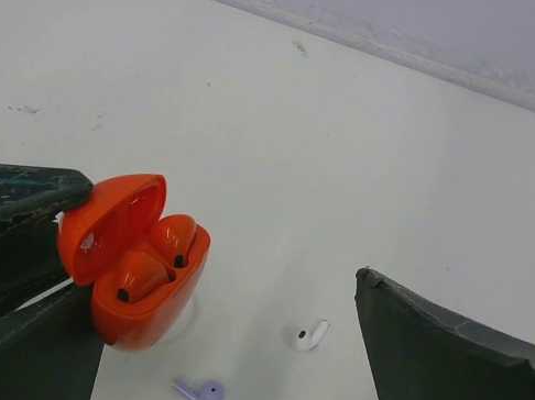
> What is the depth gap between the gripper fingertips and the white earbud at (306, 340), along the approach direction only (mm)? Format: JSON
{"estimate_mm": 40}
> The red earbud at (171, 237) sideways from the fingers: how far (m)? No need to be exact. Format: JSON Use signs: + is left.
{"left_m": 0.02}
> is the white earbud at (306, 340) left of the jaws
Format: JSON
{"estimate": false}
